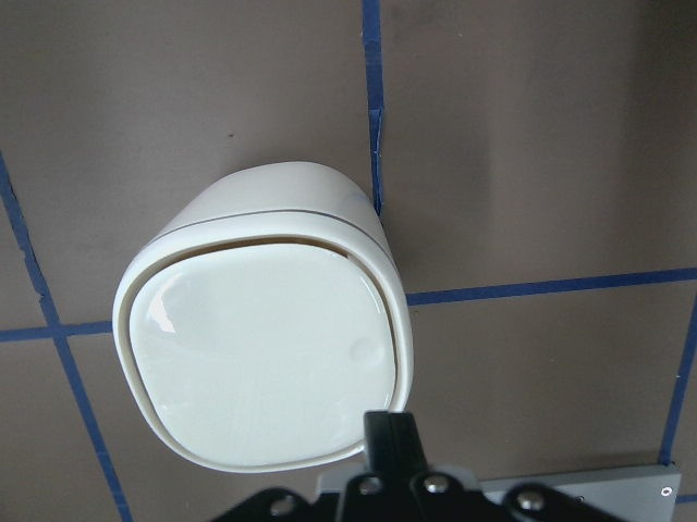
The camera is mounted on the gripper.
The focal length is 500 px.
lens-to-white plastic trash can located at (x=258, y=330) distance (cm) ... 21.0
